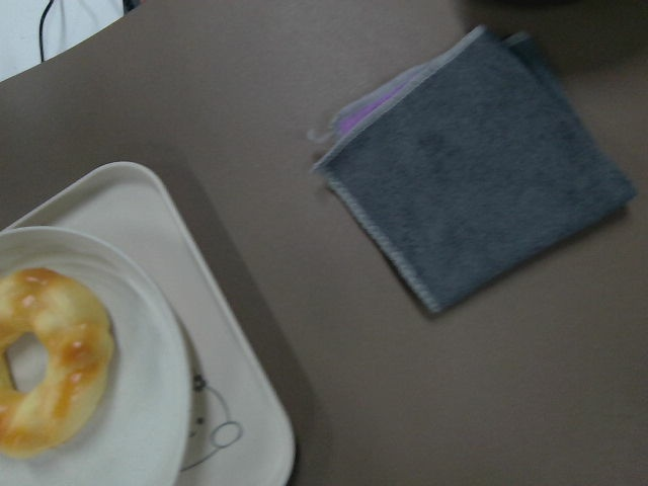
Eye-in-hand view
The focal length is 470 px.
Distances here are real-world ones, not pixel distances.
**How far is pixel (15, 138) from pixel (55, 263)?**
10.6 cm

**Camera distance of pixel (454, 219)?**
25.0 cm

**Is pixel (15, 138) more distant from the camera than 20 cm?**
yes

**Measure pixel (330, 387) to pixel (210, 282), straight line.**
9.2 cm

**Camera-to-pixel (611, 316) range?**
24.1 cm

